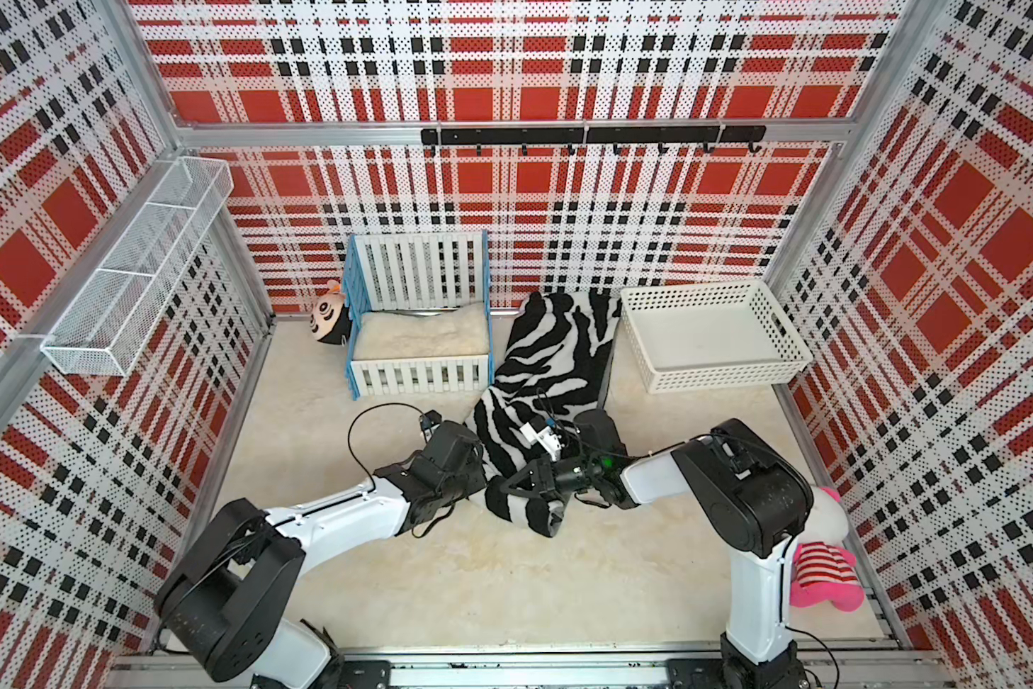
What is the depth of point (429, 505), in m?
0.653
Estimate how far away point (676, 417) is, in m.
1.071
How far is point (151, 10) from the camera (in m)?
0.782
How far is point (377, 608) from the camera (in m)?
0.834
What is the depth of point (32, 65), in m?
0.649
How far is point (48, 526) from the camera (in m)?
0.670
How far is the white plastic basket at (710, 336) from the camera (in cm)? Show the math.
Endpoints: (627, 341), (794, 330)
Physical span ≈ 36.4 cm
Span in pixels = √((794 − 627)² + (341 − 330)²) = 167 px
Focal length ≈ 520 px
Distance = focal length × physical span ÷ span in pixels = 520 × 36.4 ÷ 167 = 113.3 cm
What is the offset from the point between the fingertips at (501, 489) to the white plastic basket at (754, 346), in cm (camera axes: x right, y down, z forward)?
58.2, -26.0, 27.4
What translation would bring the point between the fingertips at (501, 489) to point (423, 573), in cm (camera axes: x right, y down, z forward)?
-13.1, 12.8, -4.8
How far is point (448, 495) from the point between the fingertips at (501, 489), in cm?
19.7
